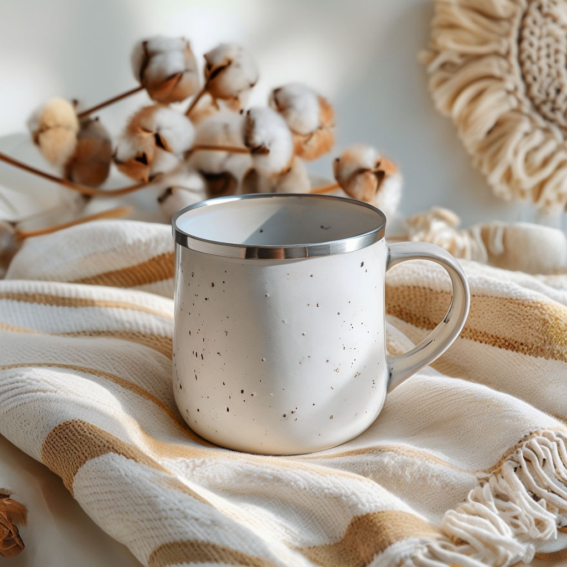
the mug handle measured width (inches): 1.6
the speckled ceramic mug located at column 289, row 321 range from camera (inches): 15.5
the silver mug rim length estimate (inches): 3.2
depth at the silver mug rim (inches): 15.1
